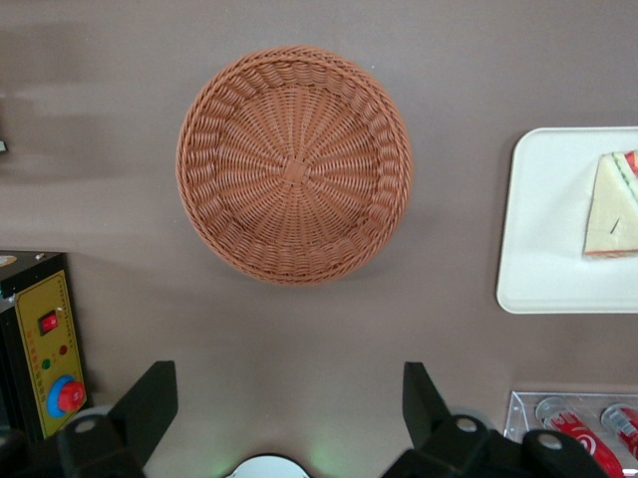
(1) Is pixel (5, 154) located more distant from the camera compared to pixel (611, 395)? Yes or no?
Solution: No.
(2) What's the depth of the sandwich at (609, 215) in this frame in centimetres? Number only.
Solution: 51.7
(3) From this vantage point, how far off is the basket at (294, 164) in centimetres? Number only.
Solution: 51.7
